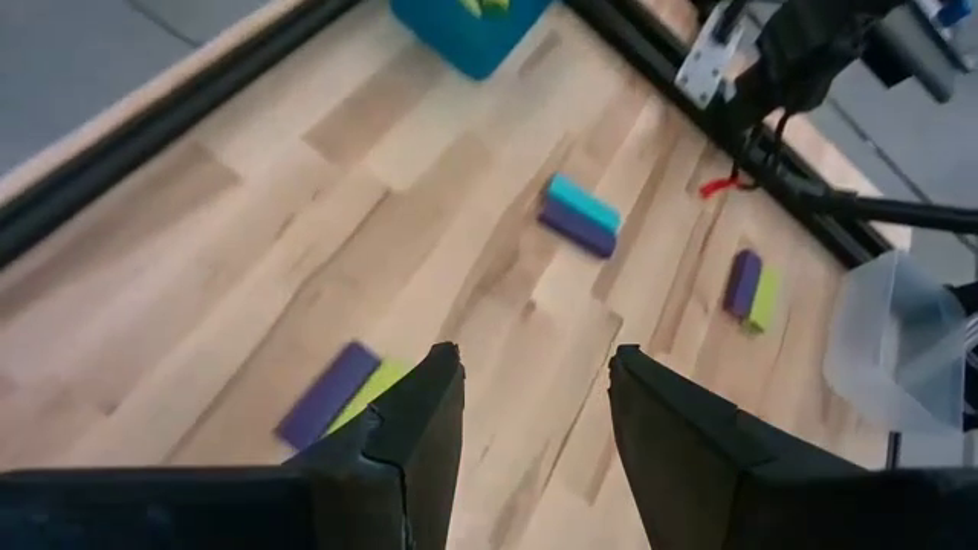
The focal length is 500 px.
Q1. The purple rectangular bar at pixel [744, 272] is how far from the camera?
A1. 520 mm

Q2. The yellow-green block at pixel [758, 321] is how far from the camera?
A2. 507 mm

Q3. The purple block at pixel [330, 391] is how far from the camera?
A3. 319 mm

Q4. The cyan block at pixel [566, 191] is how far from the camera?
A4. 447 mm

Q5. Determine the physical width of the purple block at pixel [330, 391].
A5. 24 mm

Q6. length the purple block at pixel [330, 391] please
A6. 73 mm

